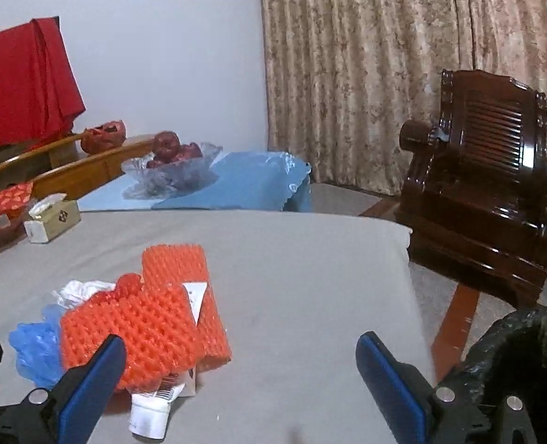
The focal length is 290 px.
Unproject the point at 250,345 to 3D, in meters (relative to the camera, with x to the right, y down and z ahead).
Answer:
(-0.020, 0.112, 0.244)

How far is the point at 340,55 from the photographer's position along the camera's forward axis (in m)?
1.903

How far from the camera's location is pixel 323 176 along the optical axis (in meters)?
2.392

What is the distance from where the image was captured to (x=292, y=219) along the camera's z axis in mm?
494

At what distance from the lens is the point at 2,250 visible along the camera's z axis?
1.505ft

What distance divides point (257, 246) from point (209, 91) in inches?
77.11

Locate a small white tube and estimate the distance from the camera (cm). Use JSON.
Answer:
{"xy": [150, 416], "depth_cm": 14.9}

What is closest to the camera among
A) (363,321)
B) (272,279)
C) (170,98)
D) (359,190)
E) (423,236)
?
(363,321)

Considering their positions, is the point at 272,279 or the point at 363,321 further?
the point at 272,279

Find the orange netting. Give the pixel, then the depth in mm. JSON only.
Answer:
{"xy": [142, 331], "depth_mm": 168}

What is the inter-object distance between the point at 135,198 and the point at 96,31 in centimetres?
143.1

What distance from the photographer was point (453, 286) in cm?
104.8

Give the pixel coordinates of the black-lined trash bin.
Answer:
(543,383)

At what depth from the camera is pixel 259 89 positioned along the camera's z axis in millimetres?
2395

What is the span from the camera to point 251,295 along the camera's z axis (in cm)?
31.2

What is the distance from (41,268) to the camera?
374 mm

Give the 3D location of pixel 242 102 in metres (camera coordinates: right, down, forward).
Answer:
(-0.242, -1.022, 2.291)

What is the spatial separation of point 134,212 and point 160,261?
1.206 feet

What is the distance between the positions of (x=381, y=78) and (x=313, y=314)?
2046mm

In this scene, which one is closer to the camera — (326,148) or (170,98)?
(170,98)
